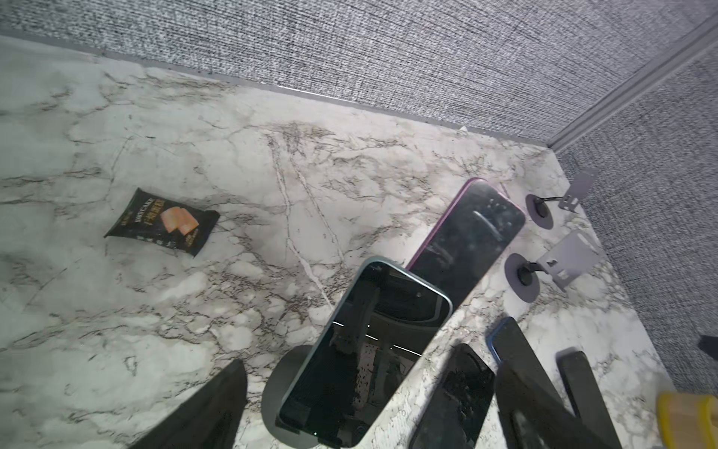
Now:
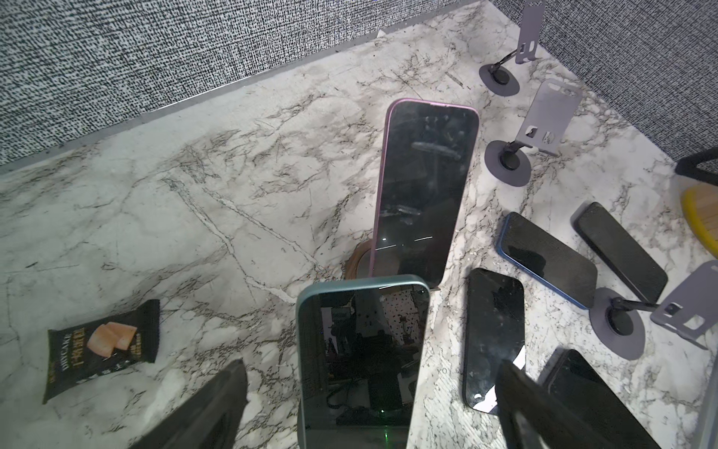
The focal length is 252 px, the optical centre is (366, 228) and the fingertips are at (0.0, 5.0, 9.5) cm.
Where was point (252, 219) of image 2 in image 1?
[314, 200]
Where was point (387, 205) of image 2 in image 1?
[435, 242]
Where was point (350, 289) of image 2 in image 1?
[402, 273]
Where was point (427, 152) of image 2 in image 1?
[479, 223]
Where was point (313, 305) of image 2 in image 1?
[366, 274]
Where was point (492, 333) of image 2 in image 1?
[456, 406]
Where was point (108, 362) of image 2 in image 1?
[165, 236]
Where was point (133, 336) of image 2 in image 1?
[193, 228]
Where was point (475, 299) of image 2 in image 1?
[453, 368]
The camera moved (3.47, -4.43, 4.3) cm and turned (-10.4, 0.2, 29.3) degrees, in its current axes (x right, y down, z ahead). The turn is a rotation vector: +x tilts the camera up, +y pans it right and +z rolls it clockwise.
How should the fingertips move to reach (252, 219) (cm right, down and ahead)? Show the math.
Match in image 1: (314, 200)
Lens distortion: small
With the camera's turn undone = (314, 200) rotated by (10.4, -0.2, -29.3) degrees = (293, 185)
Disparity in x = 293 - 252 = 41 px
Pixels from centre = 293 - 366 = -73 px
Depth = (focal length * move right - pixels from centre * move ahead) / disparity = (252 * 3.47 - (-73) * 4.3) / 41 = (874.44 - (-313.9)) / 41 = 1188.34 / 41 = 29.0 cm
Right of the camera = (x - centre x) * depth / focal length = (252 - 366) * 29.0 / 252 = -13.1 cm
Down from the camera = (y - centre y) * depth / focal length = (219 - 228) * 29.0 / 252 = -1.0 cm
Offset = (right, down, depth) - fingertips = (-13.1, -1.0, 29.0) - (0.0, 5.0, 9.5) = (-13.1, -6.0, 19.5) cm
Would the fingertips close on that exact spot? no
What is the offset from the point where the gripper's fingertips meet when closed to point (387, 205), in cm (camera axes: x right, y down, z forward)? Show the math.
Match in image 1: (435, 242)
Lens distortion: small
With the camera's turn undone = (435, 242) rotated by (10.4, -0.2, -29.3) degrees = (422, 162)
Disparity in y = 162 - 205 = -43 px
Pixels from centre = 162 - 228 = -66 px
Depth = (focal length * move down - pixels from centre * move ahead) / disparity = (252 * (-4.43) - (-66) * 4.3) / (-43) = (-1116.36 - (-283.8)) / (-43) = -832.56 / (-43) = 19.4 cm
Right of the camera ≈ 1.6 cm
Down from the camera ≈ -1.6 cm
Offset = (right, down, depth) - fingertips = (1.6, -1.6, 19.4) - (0.0, 5.0, 9.5) = (1.6, -6.6, 9.9) cm
Would the fingertips close on that exact spot? no
